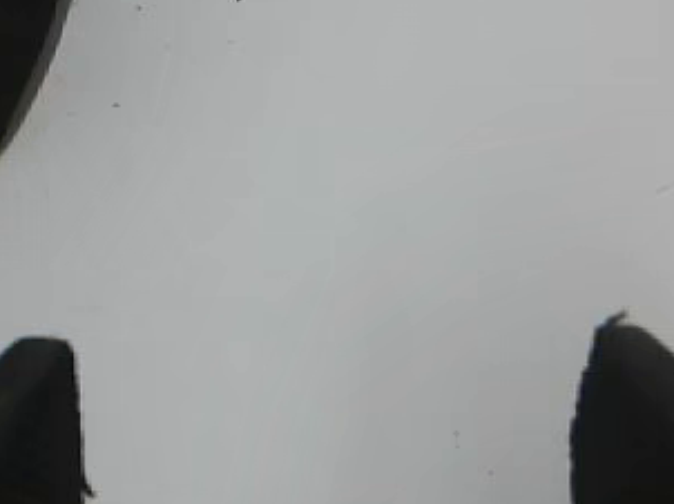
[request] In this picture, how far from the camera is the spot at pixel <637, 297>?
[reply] approximately 0.365 m
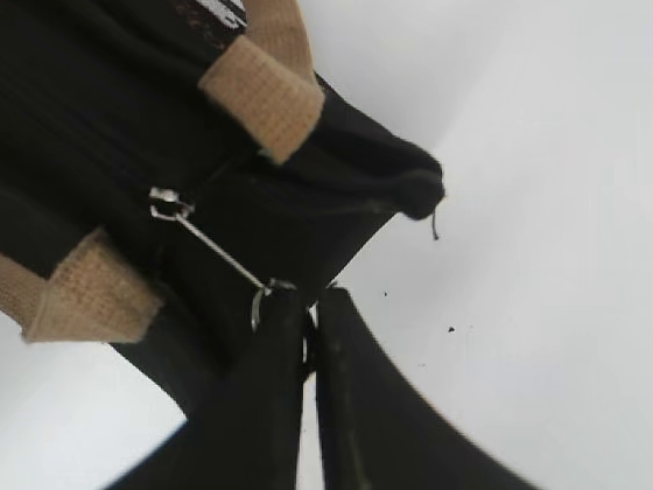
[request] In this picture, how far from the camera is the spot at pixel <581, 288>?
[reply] approximately 0.321 m
